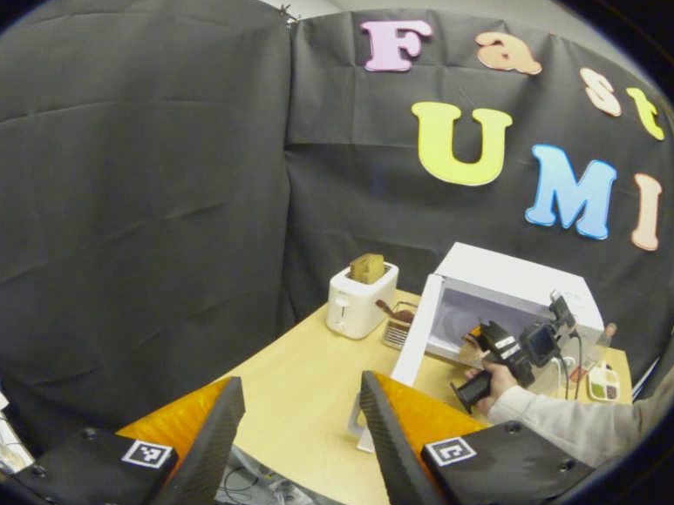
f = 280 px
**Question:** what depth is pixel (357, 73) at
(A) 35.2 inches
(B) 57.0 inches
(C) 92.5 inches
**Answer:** (A) 35.2 inches

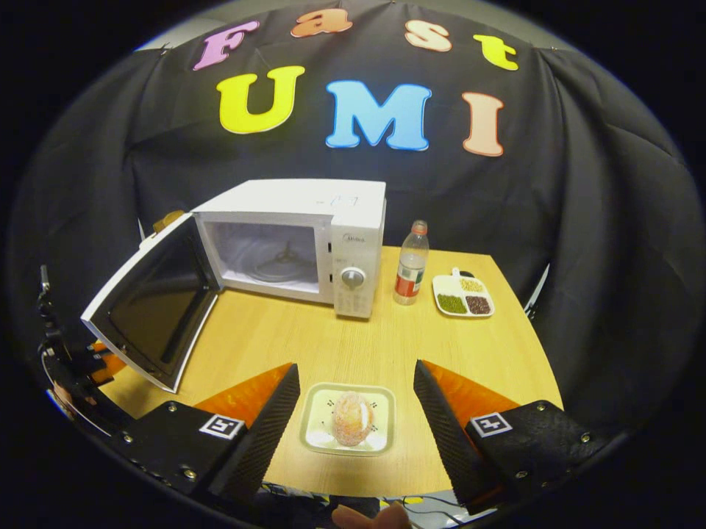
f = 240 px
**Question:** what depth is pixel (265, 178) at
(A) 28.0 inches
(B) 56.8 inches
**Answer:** (A) 28.0 inches

